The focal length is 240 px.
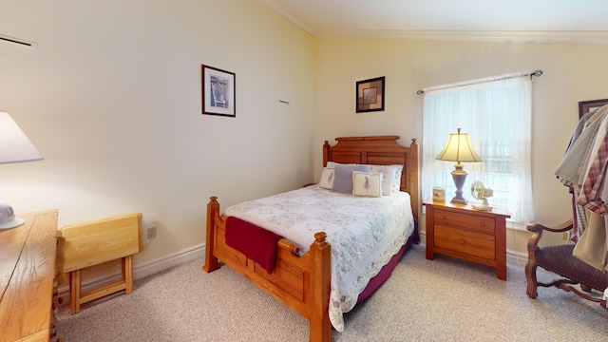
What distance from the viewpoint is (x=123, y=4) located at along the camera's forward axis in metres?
2.05

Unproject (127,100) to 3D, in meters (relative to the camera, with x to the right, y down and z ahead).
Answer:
(-1.53, -0.62, 2.10)

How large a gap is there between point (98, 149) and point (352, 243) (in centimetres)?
215

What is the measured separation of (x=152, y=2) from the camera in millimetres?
2209

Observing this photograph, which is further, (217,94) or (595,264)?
(217,94)

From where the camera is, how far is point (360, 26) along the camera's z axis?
127 inches

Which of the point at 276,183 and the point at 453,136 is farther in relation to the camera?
the point at 276,183

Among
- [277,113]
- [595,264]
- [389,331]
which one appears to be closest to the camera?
[595,264]

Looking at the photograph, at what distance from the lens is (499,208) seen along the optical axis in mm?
2326

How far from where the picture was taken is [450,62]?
275cm

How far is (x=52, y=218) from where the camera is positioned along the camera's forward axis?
152 cm

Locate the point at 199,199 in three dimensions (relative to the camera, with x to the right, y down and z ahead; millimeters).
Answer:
(-1142, 305, 2621)

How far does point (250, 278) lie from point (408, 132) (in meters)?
2.51

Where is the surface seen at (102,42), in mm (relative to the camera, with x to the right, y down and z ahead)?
(-1637, -1044, 1953)

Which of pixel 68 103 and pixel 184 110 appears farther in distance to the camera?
pixel 184 110

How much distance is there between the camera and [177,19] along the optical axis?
2371 millimetres

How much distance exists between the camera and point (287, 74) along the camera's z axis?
3.53m

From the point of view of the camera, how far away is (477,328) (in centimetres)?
160

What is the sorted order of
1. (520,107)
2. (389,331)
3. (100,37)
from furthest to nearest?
(520,107) → (100,37) → (389,331)

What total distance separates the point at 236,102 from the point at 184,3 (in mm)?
1051

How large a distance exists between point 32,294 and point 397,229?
242 cm

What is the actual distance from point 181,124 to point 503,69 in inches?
130

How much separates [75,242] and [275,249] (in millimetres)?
1492
